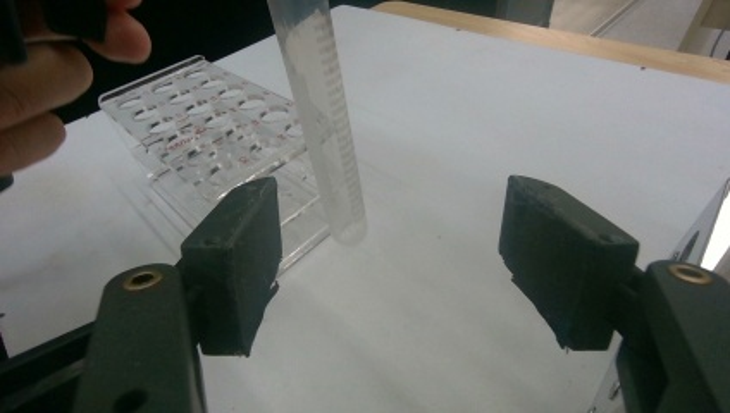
1. How far apart are the surface at x=625, y=90 and the surface at x=415, y=281 in real space, point to point? (Unit: cm) Return JSON.
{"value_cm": 27.1}
2. What's the depth of the surface at x=649, y=283 in this frame? (Unit: cm) Return JSON.
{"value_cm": 6.5}
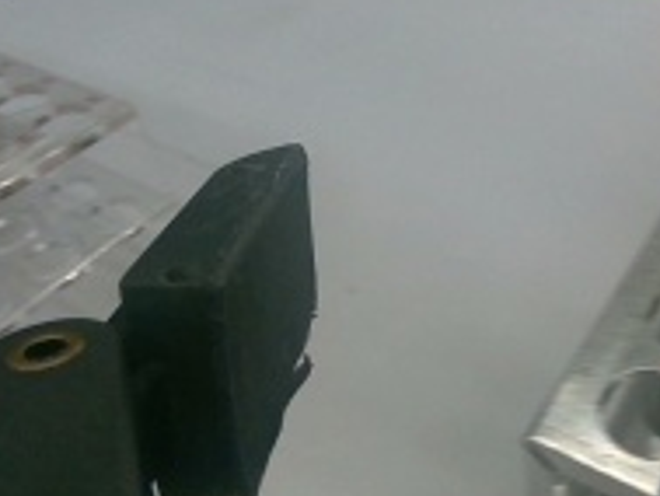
3. How far apart are the surface at x=459, y=103 and the surface at x=515, y=186 in real space, point to point? (Unit: cm) Return JSON.
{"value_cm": 6.5}
4. What's the depth of the surface at x=508, y=434 in this frame? (Unit: cm) Return JSON.
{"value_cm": 21.4}
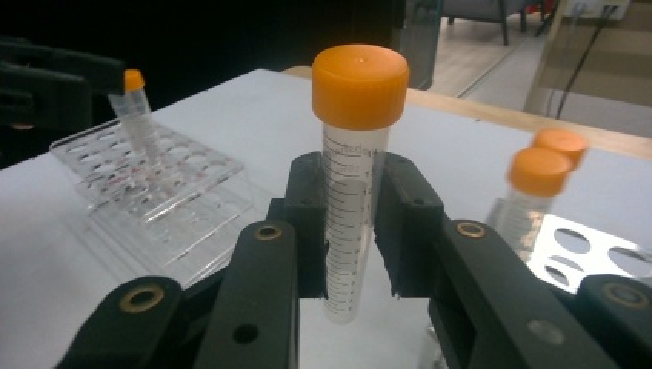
5. How far apart are the surface at x=142, y=125 and the surface at x=60, y=343 in real space, point to point? (Unit: cm) Return JSON.
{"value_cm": 16.7}
6. What's the depth of the surface at x=451, y=239 in this frame? (Unit: cm) Return JSON.
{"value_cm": 6.9}
